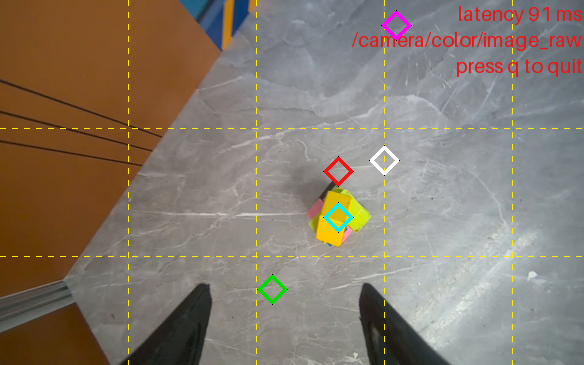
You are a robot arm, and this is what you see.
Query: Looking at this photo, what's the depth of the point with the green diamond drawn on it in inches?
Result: 14in.
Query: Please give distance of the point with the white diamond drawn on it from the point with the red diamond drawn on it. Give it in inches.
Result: 3in.
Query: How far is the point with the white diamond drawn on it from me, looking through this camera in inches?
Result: 12in.
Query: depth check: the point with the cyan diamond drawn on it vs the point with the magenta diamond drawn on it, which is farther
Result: The point with the magenta diamond drawn on it.
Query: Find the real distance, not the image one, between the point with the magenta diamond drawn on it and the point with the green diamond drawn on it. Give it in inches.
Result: 18in.
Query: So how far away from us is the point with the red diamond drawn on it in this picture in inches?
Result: 13in.
